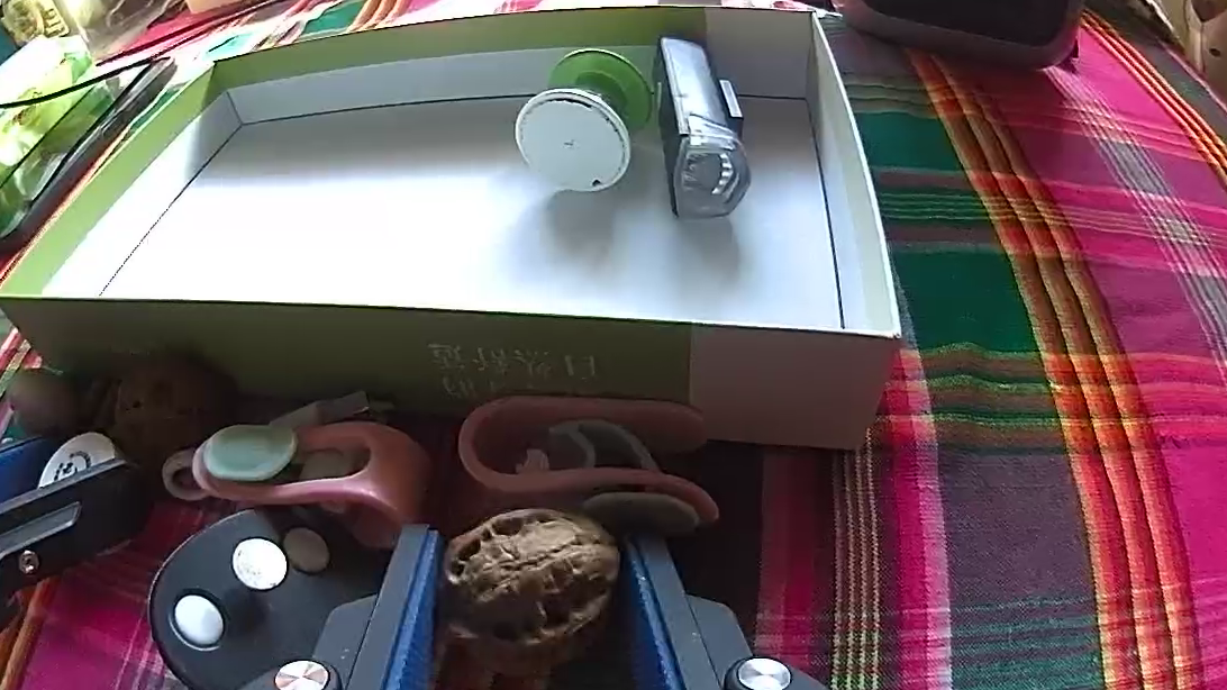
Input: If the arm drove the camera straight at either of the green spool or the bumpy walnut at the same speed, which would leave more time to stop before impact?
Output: the green spool
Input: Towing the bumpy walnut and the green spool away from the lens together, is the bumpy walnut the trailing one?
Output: yes
